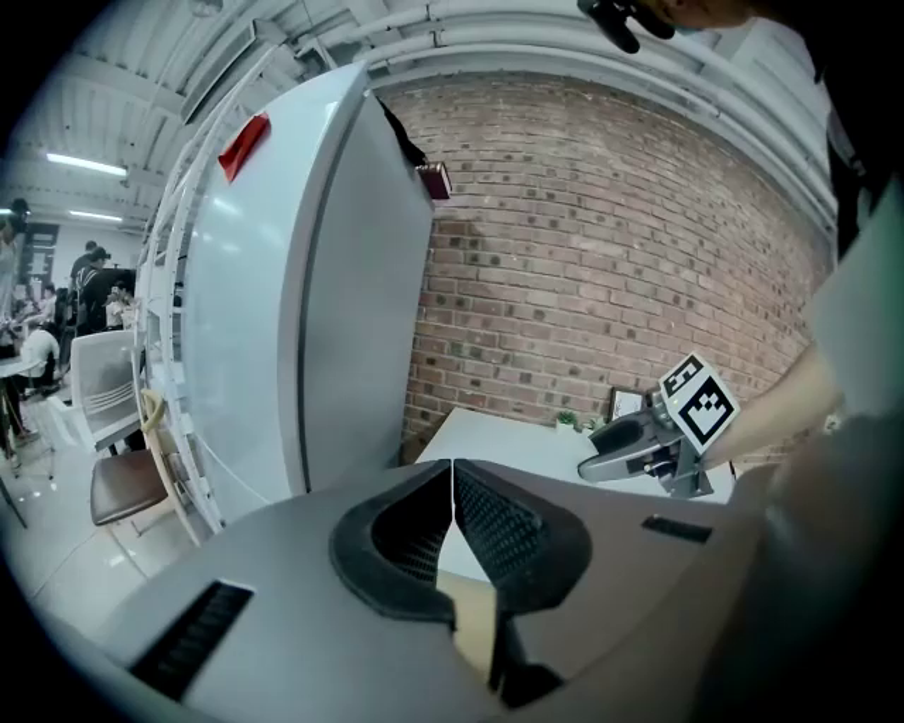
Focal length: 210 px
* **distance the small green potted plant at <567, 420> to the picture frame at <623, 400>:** 24.6 centimetres
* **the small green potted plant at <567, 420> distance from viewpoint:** 68.4 centimetres
